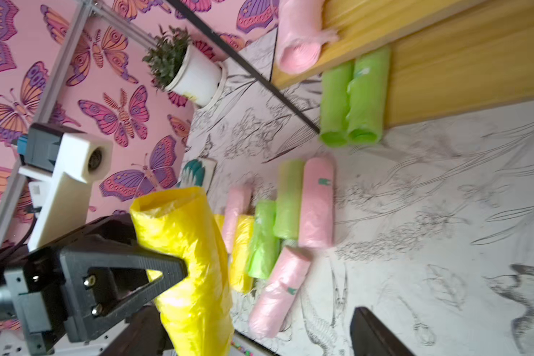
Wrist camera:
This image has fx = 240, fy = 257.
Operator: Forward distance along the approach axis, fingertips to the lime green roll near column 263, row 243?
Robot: 288 mm
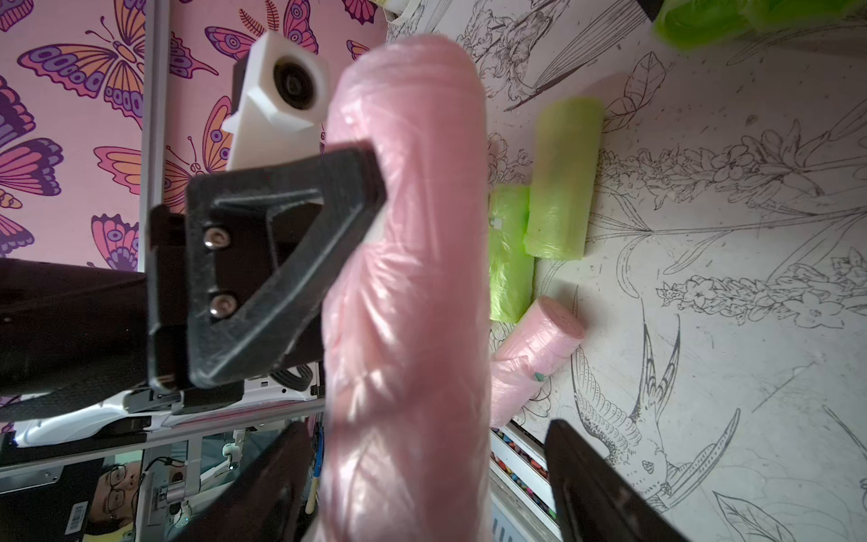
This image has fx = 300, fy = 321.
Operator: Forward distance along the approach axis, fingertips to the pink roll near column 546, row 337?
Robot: 151 mm
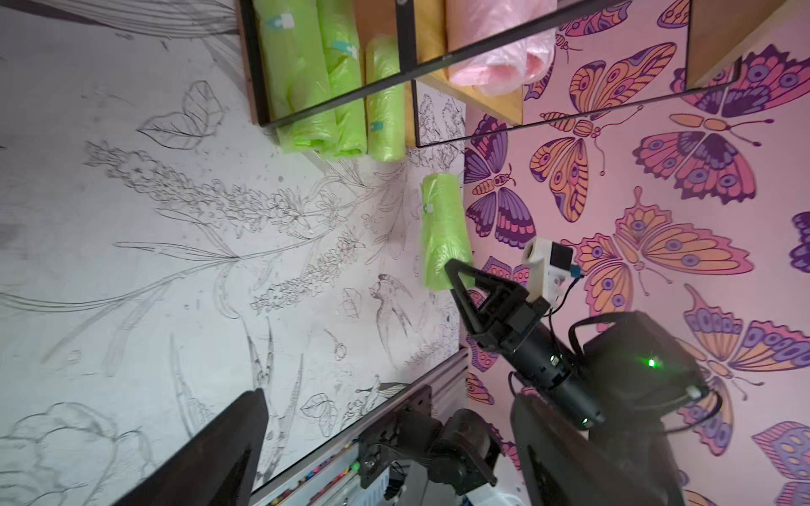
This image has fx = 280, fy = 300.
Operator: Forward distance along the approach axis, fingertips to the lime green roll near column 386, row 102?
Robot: 326 mm
